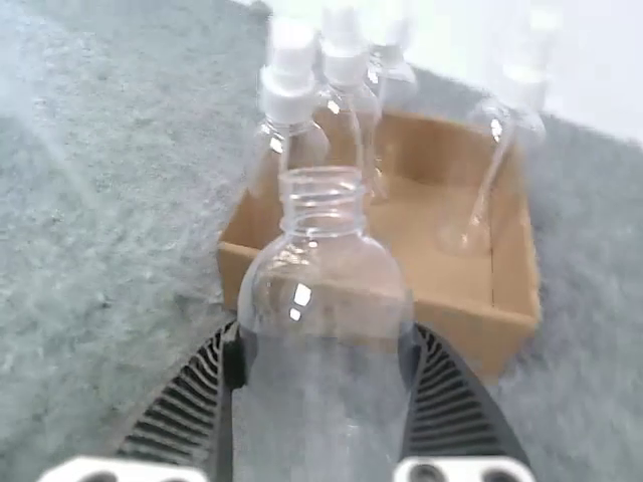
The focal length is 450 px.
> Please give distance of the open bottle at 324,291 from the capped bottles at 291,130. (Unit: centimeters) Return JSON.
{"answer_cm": 11.0}
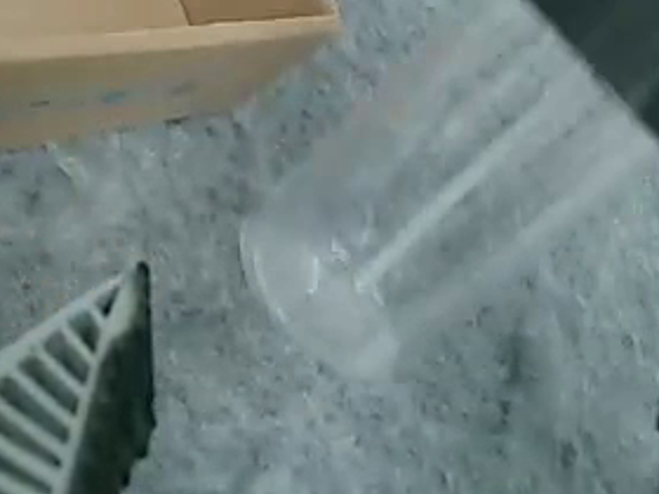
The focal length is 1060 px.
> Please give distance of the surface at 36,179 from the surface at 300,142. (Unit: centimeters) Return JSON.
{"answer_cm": 8.4}
